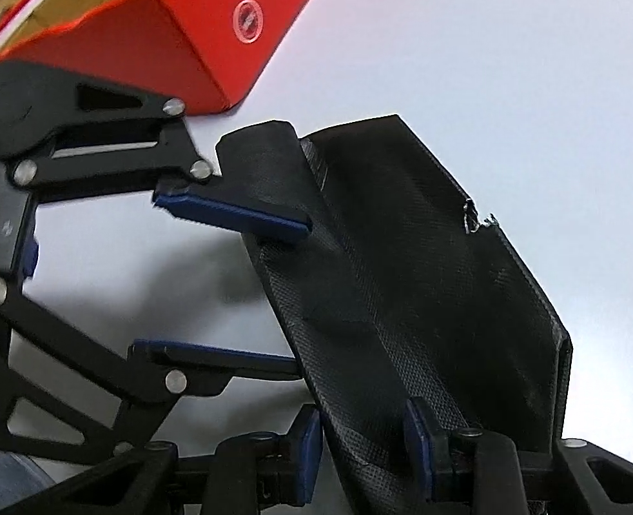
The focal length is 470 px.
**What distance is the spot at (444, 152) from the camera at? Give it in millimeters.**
191 mm

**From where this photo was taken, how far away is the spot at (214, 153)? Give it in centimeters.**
24.8 cm

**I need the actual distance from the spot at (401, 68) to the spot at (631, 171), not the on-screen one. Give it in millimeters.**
122 mm

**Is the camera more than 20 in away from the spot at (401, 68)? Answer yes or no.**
no

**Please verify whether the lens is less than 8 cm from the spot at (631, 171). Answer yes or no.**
no

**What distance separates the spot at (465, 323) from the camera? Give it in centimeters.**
13.9 cm

